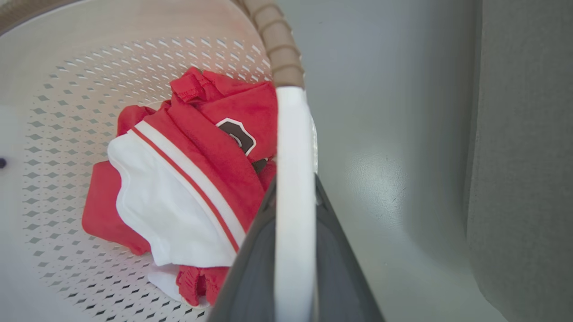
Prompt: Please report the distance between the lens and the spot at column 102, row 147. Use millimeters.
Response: I'd say 222mm.

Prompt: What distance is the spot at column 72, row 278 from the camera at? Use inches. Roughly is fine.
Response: Approximately 7in.

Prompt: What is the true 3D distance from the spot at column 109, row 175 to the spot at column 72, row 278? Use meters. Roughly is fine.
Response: Around 0.09m, point to point.

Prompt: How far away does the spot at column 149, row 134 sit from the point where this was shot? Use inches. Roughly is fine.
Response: Looks like 6in.

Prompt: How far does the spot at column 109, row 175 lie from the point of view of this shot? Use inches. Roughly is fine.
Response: Depth: 8in.

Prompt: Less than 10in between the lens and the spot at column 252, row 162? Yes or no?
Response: yes

